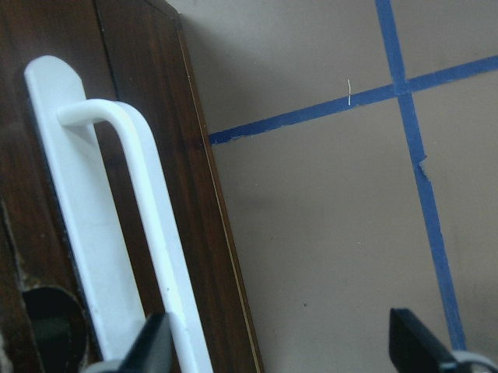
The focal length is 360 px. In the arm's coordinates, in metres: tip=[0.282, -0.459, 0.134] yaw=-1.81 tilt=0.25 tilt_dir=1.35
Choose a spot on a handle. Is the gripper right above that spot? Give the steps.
Handle: pixel (59, 100)
Spot straight below the gripper: (307, 241)
Gap right in the image ≈ -0.080 m
Gap up in the image ≈ 0.096 m
Image right, in the arm's axes = (cos(yaw), sin(yaw)) = (cos(-1.81), sin(-1.81)) = (-0.237, -0.972)
Image up, in the arm's axes = (-sin(yaw), cos(yaw)) = (0.972, -0.237)
Move = gap right × image right + gap up × image up = -0.080 × (-0.237, -0.972) + 0.096 × (0.972, -0.237) = (0.112, 0.055) m
New position = tip + move = (0.282, -0.459) + (0.112, 0.055) = (0.394, -0.404) m
Distance to move = √(0.112² + 0.055²) = 0.125 m
Lined up (within 0.02 m)? 0.125 ≥ 0.02, so no
